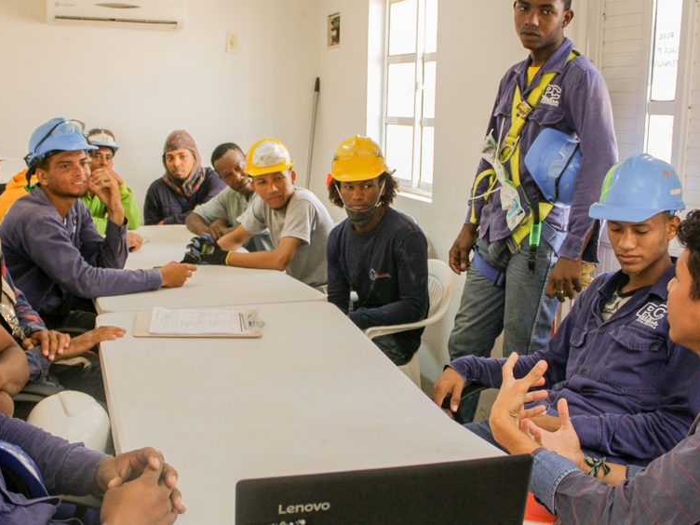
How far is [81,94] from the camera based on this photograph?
19.1 feet

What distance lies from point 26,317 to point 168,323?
501mm

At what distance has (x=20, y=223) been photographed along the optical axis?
9.03 ft

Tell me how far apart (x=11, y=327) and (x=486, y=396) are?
215cm

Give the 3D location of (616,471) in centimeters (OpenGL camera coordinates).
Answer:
(54, -43, -151)

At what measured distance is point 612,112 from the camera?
9.48ft

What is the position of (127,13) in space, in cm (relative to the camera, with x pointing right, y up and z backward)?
(-175, 197, -574)

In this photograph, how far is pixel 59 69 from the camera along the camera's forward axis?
5.74 meters

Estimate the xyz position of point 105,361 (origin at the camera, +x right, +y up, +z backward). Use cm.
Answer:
(-70, -28, -207)

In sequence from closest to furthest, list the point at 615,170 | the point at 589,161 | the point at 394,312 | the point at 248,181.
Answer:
1. the point at 615,170
2. the point at 589,161
3. the point at 394,312
4. the point at 248,181

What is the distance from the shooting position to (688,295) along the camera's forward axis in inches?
51.7

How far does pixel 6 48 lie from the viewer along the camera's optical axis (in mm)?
5588

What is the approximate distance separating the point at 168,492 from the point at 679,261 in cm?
101

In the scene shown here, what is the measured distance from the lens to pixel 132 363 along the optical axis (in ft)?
6.72

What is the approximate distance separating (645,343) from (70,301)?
2.25 metres

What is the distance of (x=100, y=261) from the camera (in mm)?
3347

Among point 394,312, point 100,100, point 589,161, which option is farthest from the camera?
point 100,100

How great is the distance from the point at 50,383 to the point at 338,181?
1.38 m

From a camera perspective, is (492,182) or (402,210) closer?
(492,182)

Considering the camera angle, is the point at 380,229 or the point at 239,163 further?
the point at 239,163

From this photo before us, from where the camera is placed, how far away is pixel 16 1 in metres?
5.56

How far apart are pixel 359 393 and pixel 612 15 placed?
1895 mm

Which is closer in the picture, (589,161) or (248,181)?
(589,161)
